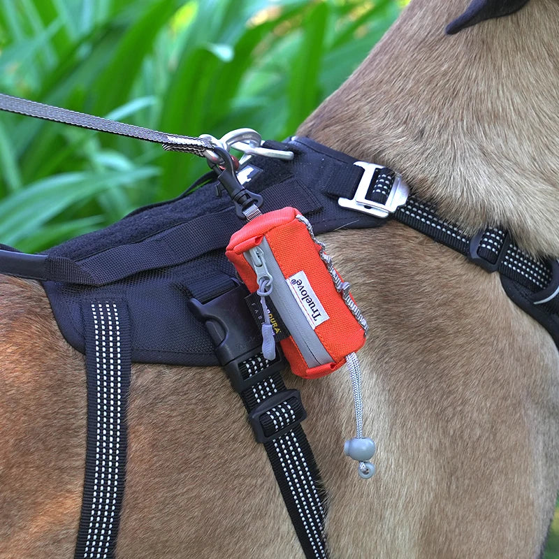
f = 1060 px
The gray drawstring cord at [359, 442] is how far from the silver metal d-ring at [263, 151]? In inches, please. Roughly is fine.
7 inches.
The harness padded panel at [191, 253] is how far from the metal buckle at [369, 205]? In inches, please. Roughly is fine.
4 inches.
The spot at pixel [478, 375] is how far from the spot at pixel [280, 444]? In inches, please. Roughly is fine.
5 inches.
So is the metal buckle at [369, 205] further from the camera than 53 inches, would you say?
No.
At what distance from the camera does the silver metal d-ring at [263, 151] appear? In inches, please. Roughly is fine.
25 inches.
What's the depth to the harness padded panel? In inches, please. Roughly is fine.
23 inches.
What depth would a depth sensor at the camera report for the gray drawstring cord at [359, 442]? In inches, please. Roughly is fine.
23 inches.
